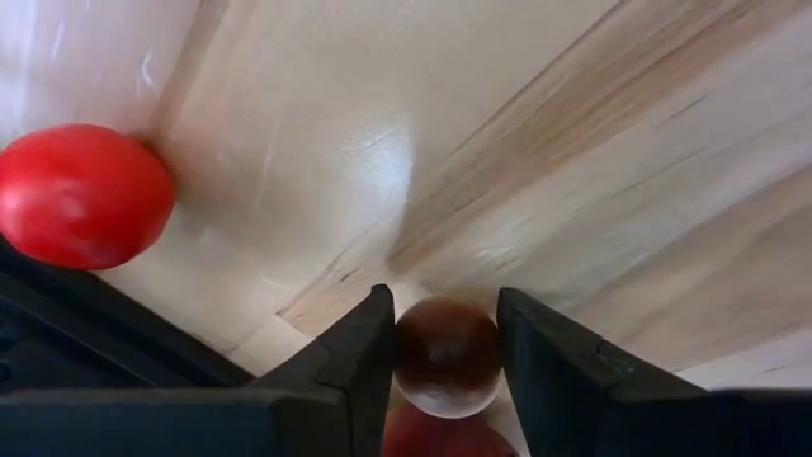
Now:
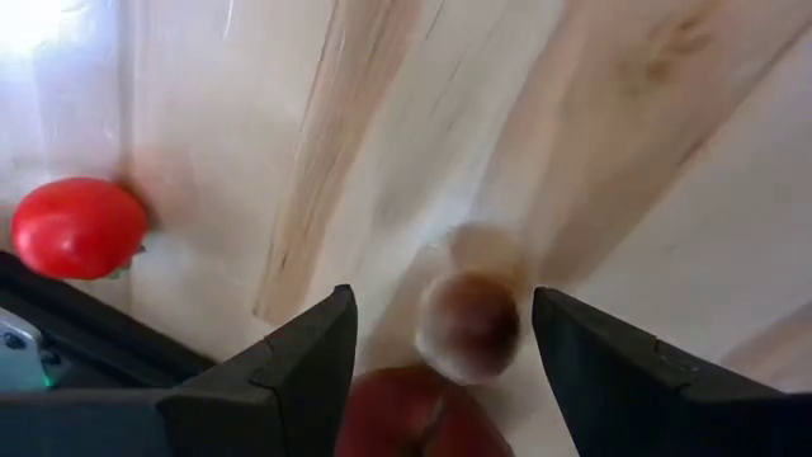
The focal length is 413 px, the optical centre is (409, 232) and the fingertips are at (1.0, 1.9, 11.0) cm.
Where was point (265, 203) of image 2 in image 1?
[353, 217]
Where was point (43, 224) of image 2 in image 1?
[38, 178]
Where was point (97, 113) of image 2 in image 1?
[142, 49]
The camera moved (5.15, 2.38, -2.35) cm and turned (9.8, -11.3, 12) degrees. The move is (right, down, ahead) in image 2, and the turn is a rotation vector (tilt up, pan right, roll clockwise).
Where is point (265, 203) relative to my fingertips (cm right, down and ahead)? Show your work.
Match in image 1: (353, 217)
Lens distortion: small
Corrected for the turn = (353, 217) rotated by (-9.8, 11.3, -12) degrees = (440, 291)
Parallax in x = 440 - 265 = 175 px
Pixels from centre = 440 - 409 = 31 px
Depth = (focal length × move right - pixels from centre × move ahead) / parallax = (413 × 5.15 - 31 × (-2.35)) / 175 = (2126.95 - (-72.85)) / 175 = 2199.8 / 175 = 12.6 cm
Right of the camera = (x - centre x) × depth / focal length = (265 - 409) × 12.6 / 413 = -4.4 cm
Down from the camera = (y - centre y) × depth / focal length = (203 - 232) × 12.6 / 413 = -0.9 cm
From the fingertips = (right, down, depth) - fingertips = (-4.4, -0.9, 12.6) - (1.0, 1.9, 11.0) = (-5.4, -2.8, 1.6) cm
Is that point where the fingertips would close? no
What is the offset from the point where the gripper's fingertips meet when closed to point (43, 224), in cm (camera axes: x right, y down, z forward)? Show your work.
Match in image 1: (38, 178)
Lens distortion: small
Corrected for the turn = (38, 178) rotated by (-9.8, 11.3, -12) degrees = (166, 311)
Parallax in x = 166 - 43 = 123 px
Pixels from centre = 166 - 409 = -243 px
Depth = (focal length × move right - pixels from centre × move ahead) / parallax = (413 × 5.15 - (-243) × (-2.35)) / 123 = (2126.95 - 571.05) / 123 = 1555.9 / 123 = 12.6 cm
Right of the camera ≈ -11.3 cm
Down from the camera ≈ -0.3 cm
From the fingertips = (right, down, depth) - fingertips = (-11.3, -0.3, 12.6) - (1.0, 1.9, 11.0) = (-12.3, -2.2, 1.6) cm
Is that point where the fingertips would close? no
